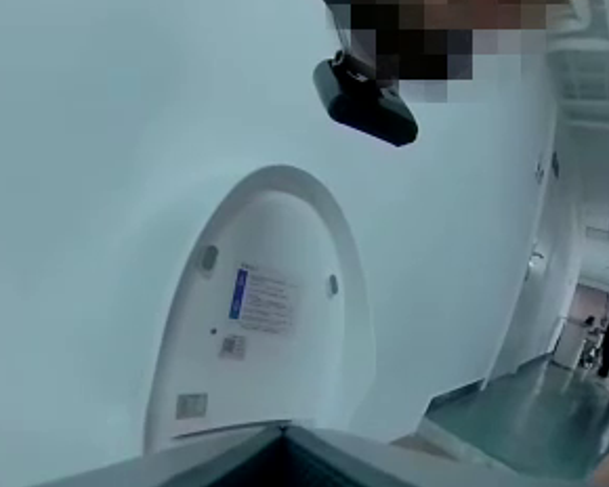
[request] is the surface at (412, 234) behind the surface at (322, 252) depth-wise
(A) No
(B) Yes
[reply] (B)
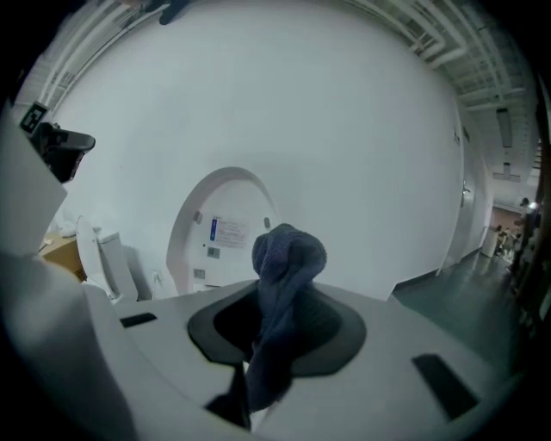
[request] is the surface at (383, 281) behind the surface at (330, 205) depth-wise
(A) Yes
(B) No
[reply] (A)
